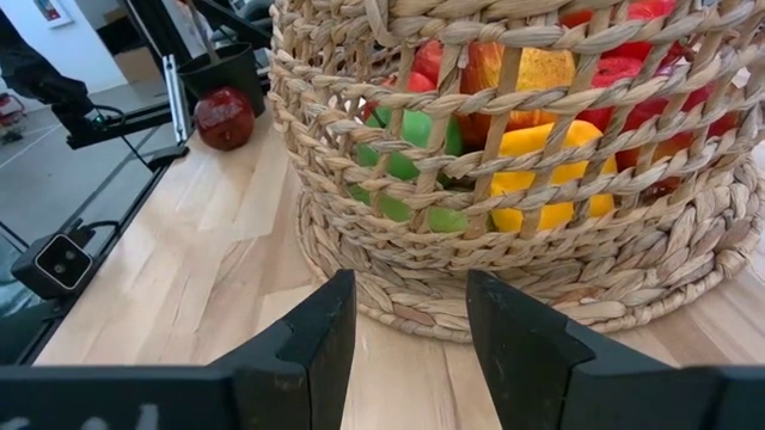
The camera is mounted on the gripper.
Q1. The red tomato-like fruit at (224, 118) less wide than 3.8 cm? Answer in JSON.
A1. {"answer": false}

